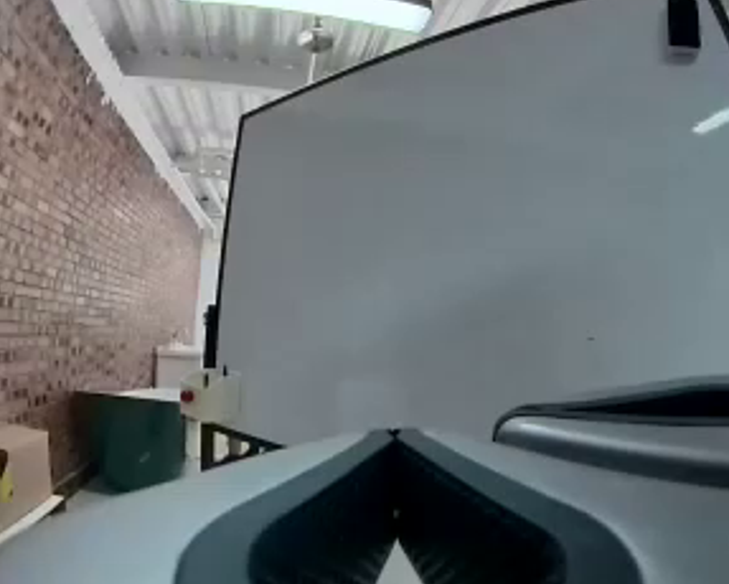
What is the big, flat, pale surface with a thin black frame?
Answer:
A whiteboard
I want the one farther from the camera, the point at 466,204 or the point at 364,79.
Answer:
point at 364,79
Find the difference in distance from the camera, the point at 29,270 versus the point at 659,49. In centimeters, please. Digits only.
Answer:
109.2
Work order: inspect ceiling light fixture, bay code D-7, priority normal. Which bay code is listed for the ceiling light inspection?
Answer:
The bay code listed is D-7.
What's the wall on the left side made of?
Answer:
Reddish-brown brick
What's the distance from my viewpoint to the whiteboard near 511,245? In centimeters, please. Digits only.
Answer:
61.0
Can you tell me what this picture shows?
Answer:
A wrist or gripper camera looks up past grey and black gripper parts at a large whiteboard, with a brick wall, a dark green container and a cardboard box on the left under a corrugated ceiling.
